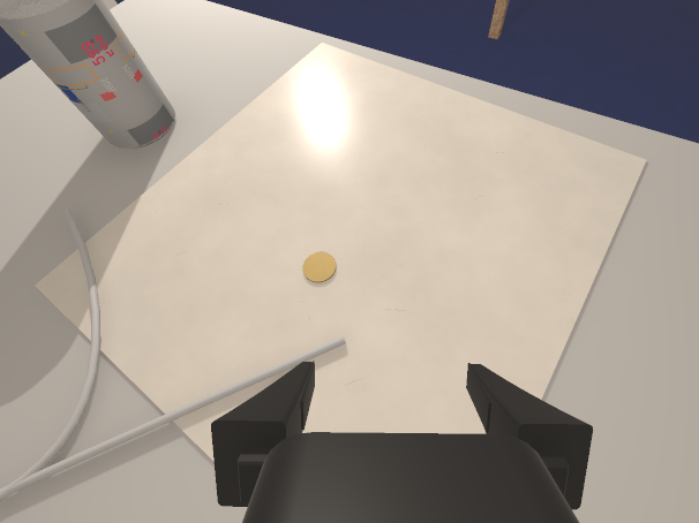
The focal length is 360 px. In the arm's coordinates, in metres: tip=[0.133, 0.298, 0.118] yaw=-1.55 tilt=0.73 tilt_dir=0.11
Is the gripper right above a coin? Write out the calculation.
Coin: pixel (320, 267)
Going straight down, the gripper lands at: (392, 398)
Gap right in the image ≈ -0.049 m
Gap up in the image ≈ 0.085 m
Image right, in the arm's axes = (cos(yaw), sin(yaw)) = (cos(-1.55), sin(-1.55)) = (0.021, -1.000)
Image up, in the arm's axes = (-sin(yaw), cos(yaw)) = (1.000, 0.021)
Move = gap right × image right + gap up × image up = -0.049 × (0.021, -1.000) + 0.085 × (1.000, 0.021) = (0.084, 0.051) m
Goal = tip + move = (0.133, 0.298) + (0.084, 0.051) = (0.217, 0.349) m
Distance to move = √(0.084² + 0.051²) = 0.098 m
Lined up (within 0.02 m)? 0.098 ≥ 0.02, so no
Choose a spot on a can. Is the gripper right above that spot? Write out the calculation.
Can: pixel (84, 53)
Going straight down, the gripper lands at: (392, 398)
Gap right in the image ≈ -0.213 m
Gap up in the image ≈ 0.218 m
Image right, in the arm's axes = (cos(yaw), sin(yaw)) = (cos(-1.55), sin(-1.55)) = (0.021, -1.000)
Image up, in the arm's axes = (-sin(yaw), cos(yaw)) = (1.000, 0.021)
Move = gap right × image right + gap up × image up = -0.213 × (0.021, -1.000) + 0.218 × (1.000, 0.021) = (0.214, 0.218) m
Goal = tip + move = (0.133, 0.298) + (0.214, 0.218) = (0.347, 0.516) m
Distance to move = √(0.214² + 0.218²) = 0.305 m
Lined up (within 0.02 m)? 0.305 ≥ 0.02, so no
